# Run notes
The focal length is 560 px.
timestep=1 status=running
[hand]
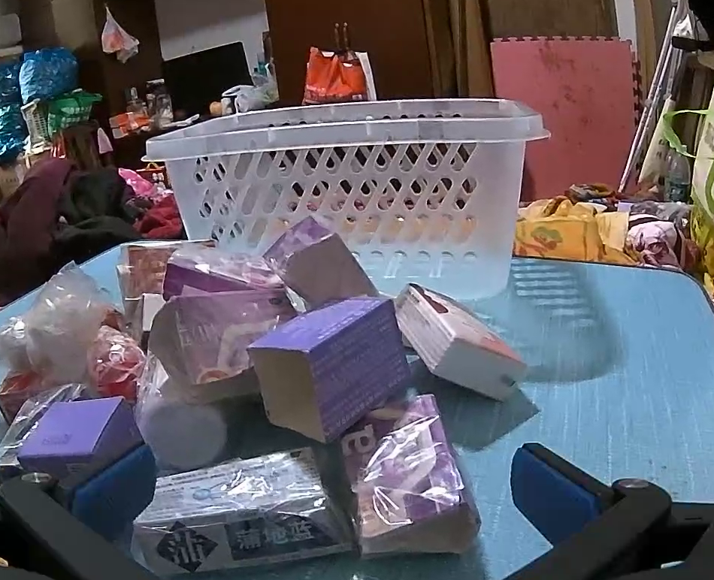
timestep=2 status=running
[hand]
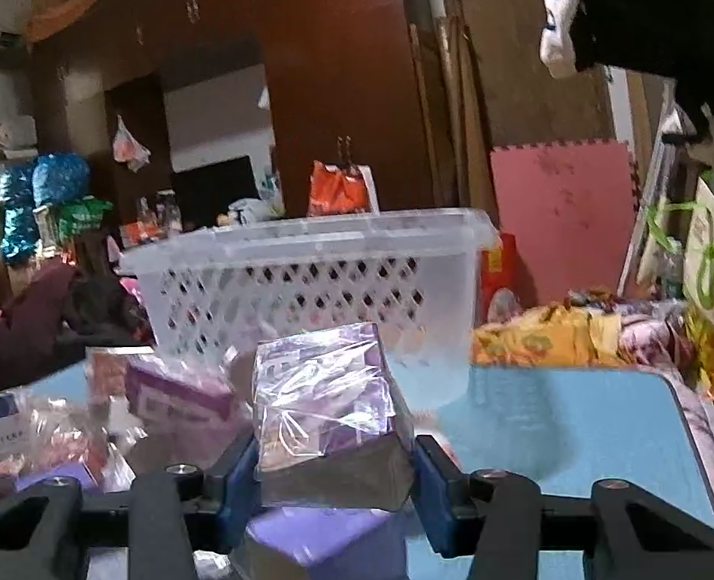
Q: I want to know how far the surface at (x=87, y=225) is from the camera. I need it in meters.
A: 3.135 metres
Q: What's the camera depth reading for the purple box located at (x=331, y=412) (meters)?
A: 0.129 metres
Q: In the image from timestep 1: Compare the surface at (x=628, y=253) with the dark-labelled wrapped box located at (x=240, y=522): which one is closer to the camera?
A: the dark-labelled wrapped box located at (x=240, y=522)
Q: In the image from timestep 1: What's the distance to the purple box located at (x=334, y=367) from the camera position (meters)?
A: 0.210 metres
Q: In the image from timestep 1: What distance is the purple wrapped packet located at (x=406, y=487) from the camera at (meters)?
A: 0.187 metres
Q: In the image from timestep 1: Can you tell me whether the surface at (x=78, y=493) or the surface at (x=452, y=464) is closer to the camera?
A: the surface at (x=78, y=493)
